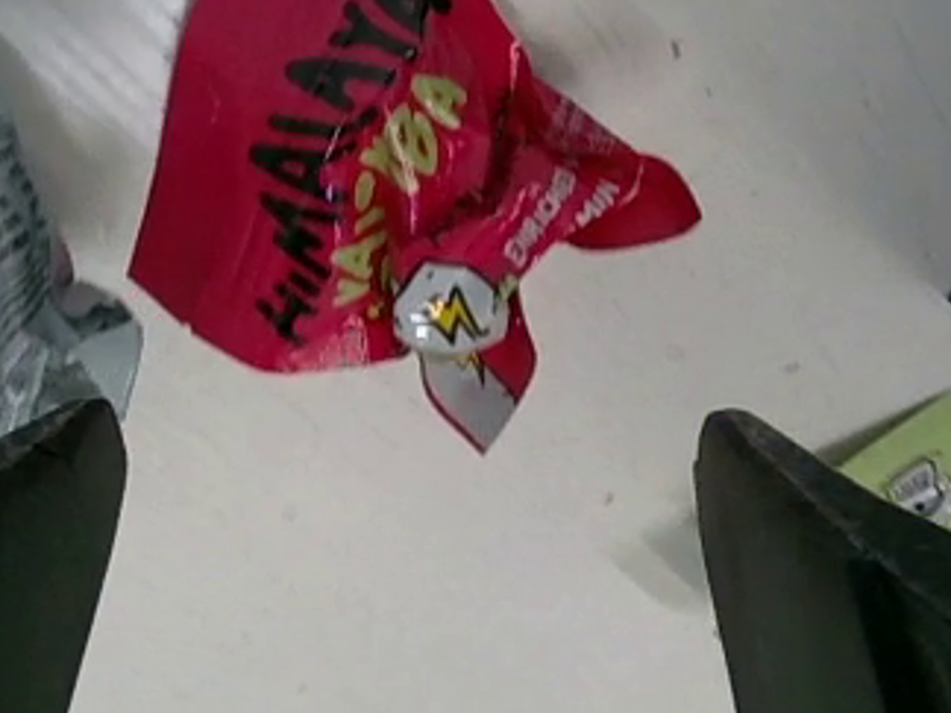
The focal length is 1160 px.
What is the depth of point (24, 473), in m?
0.120
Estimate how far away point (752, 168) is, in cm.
23.6
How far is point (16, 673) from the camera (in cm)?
11.6
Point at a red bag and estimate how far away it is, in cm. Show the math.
Location: (371, 165)
Edge pixels: (191, 16), (523, 322)
Size in pixels = sqrt((523 - 191)^2 + (322 - 16)^2) = 452 px
True size: about 8.0 cm
Distance = focal length * true size / size in pixels = 1160 * 8.0 / 452 = 20.5 cm
